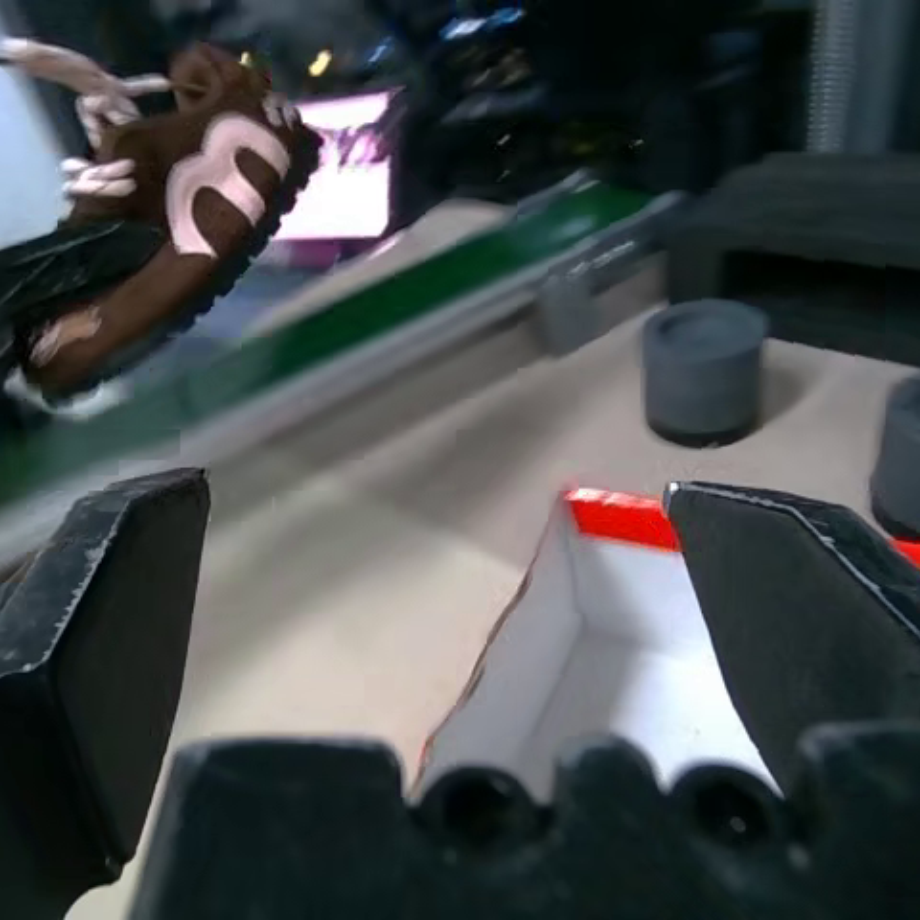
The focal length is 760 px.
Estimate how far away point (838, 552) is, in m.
0.071
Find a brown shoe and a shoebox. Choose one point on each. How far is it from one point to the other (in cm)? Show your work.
Brown shoe: at (173, 213), depth ≈ 30.8 cm
Shoebox: at (623, 635), depth ≈ 31.6 cm
Gap in the image plane ≈ 25.5 cm
Depth gap = 31.6 - 30.8 = 0.8 cm
Distance = sqrt(gap in the image plane^2 + depth gap^2) = sqrt(25.5^2 + 0.8^2) = 25.5 cm
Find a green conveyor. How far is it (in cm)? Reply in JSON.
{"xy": [357, 328], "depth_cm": 47.2}
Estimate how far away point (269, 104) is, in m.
0.310
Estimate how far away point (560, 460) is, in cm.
45.4
